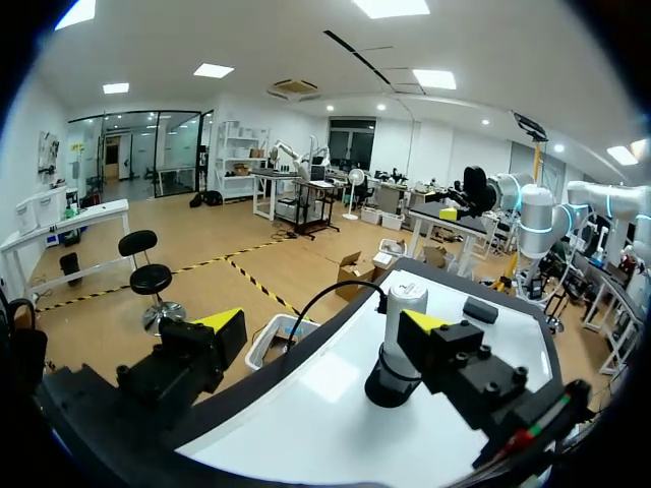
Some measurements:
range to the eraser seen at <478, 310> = 1.5 feet
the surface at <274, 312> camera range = 4.9 feet
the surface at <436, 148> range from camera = 14.1 feet
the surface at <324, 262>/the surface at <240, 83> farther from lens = the surface at <240, 83>
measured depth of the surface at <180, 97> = 11.9 feet
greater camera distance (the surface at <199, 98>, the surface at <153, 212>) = the surface at <199, 98>
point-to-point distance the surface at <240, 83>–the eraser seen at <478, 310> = 16.4 feet
